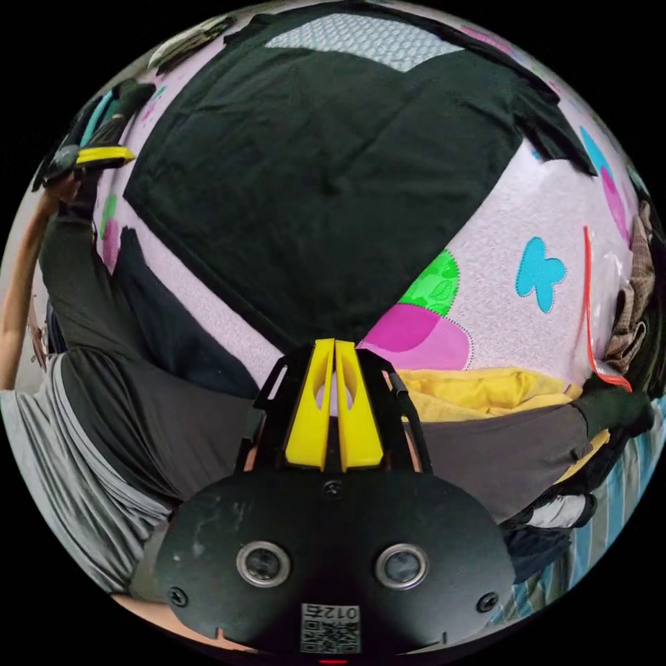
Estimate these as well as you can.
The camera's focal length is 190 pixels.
- Depth of the surface at <245, 333> minus depth of the surface at <462, 234>?
- approximately 4.1 inches
- Estimate depth: the surface at <358, 263>.
- approximately 7.3 inches
- i need the depth for the surface at <460, 472>
- approximately 5.8 inches
- What's the distance to the surface at <412, 334> from the camera position?
- approximately 8.1 inches
- Checking: how far is the surface at <259, 329> from my camera right now?
- approximately 9.8 inches
- Compute the depth of the surface at <168, 243> in camera coordinates.
- approximately 8.8 inches
